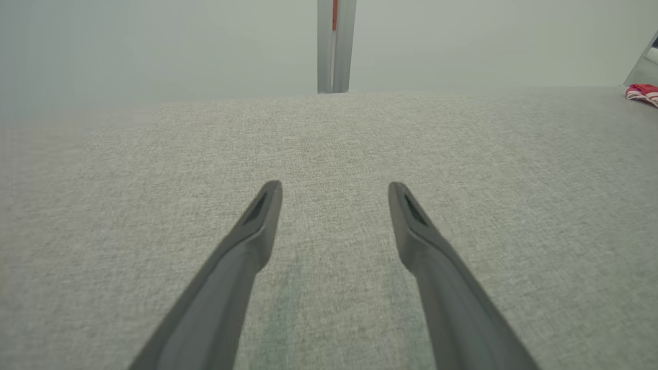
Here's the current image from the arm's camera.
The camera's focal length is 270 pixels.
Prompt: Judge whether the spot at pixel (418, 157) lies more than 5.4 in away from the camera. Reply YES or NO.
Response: YES

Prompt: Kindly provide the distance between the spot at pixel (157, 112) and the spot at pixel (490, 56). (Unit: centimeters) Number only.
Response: 74.6

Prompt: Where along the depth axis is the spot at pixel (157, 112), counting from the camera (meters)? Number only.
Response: 0.263

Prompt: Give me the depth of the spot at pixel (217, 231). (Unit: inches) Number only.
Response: 5.7

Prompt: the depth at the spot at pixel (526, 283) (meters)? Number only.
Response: 0.128

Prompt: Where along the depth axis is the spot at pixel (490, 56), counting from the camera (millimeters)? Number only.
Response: 657

